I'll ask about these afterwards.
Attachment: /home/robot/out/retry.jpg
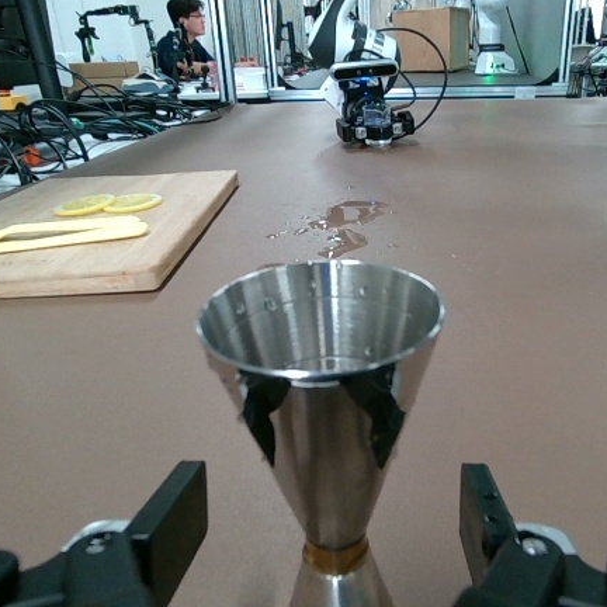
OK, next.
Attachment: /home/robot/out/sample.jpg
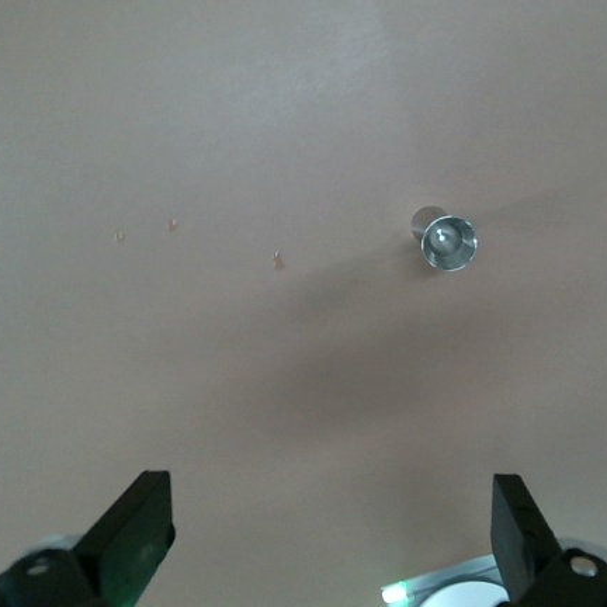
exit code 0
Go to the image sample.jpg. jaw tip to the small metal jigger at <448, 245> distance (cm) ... 43.9
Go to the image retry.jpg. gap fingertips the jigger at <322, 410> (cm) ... 7.9
